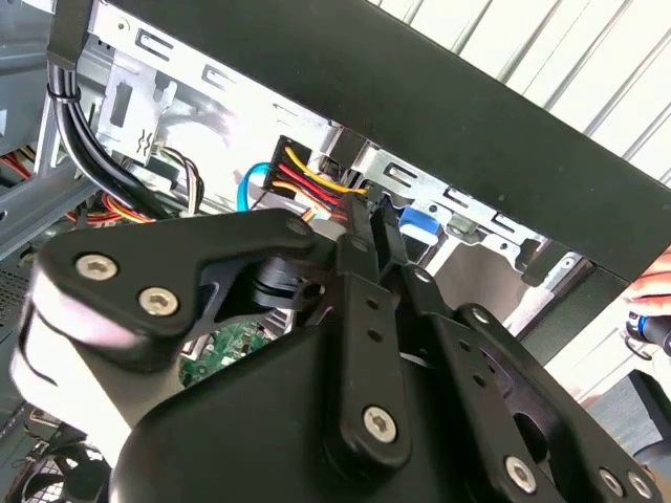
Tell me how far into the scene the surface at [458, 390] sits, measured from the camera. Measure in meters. 0.080 m
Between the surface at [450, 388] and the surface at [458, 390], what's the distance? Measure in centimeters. 0.3 cm
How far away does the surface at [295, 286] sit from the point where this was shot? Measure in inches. 4.5 in
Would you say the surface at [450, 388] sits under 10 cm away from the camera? yes
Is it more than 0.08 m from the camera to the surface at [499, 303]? yes
